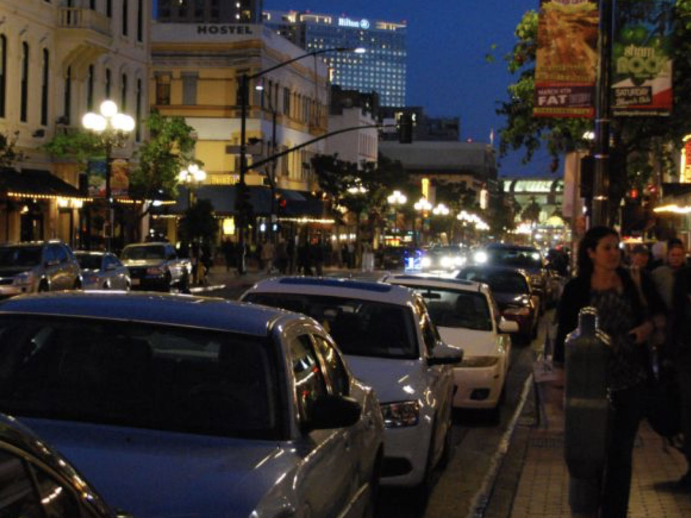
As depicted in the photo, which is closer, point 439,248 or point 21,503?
point 21,503

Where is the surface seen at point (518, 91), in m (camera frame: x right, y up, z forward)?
(3.69, 3.59, 29.44)

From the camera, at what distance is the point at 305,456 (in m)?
6.00

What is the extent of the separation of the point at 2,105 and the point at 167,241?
64.3 feet

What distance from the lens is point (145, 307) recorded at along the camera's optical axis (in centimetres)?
668

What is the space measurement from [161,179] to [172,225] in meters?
19.5

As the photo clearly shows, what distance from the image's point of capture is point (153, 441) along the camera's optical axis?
19.0 feet

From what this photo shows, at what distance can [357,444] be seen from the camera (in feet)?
23.6

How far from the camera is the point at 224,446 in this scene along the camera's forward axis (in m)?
5.83

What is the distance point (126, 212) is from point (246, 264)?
13.5 m

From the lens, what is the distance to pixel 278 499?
538 centimetres

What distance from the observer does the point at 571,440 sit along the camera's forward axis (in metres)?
7.39

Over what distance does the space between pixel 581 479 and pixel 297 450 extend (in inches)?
86.9

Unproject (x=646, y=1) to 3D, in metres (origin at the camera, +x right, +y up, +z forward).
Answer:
(5.91, 5.06, 27.12)

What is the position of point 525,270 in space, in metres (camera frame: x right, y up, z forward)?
(4.44, -0.28, 33.94)

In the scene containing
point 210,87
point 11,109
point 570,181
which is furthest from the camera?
point 210,87

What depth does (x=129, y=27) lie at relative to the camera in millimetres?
55127

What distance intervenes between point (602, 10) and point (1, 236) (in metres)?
32.2

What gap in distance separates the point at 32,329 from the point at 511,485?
18.2 ft

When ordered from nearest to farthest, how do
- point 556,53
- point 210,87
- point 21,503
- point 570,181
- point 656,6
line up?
point 21,503
point 556,53
point 570,181
point 656,6
point 210,87

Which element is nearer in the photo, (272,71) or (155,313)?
(155,313)

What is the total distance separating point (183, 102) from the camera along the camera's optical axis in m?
75.9

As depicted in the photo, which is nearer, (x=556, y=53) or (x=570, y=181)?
(x=556, y=53)
